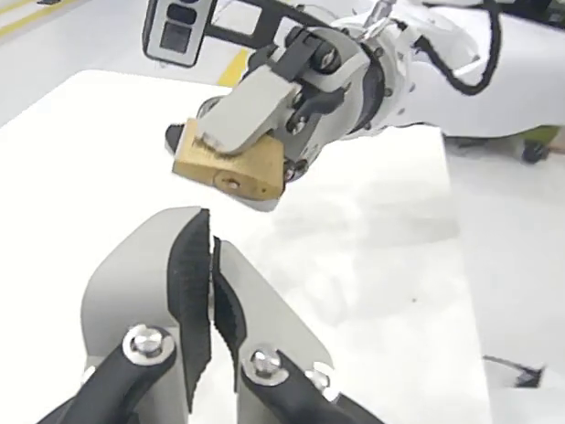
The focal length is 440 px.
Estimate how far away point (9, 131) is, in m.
0.585
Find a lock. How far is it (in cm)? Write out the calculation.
Pixel: (245, 174)
Edge pixels: (177, 149), (285, 176)
Size in pixels = sqrt((285 - 177)^2 + (176 - 149)^2) = 111 px
True size ≈ 4.5 cm
Depth = focal length * true size / size in pixels = 440 * 4.5 / 111 = 17.8 cm
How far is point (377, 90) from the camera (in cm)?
26.8
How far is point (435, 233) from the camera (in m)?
0.463
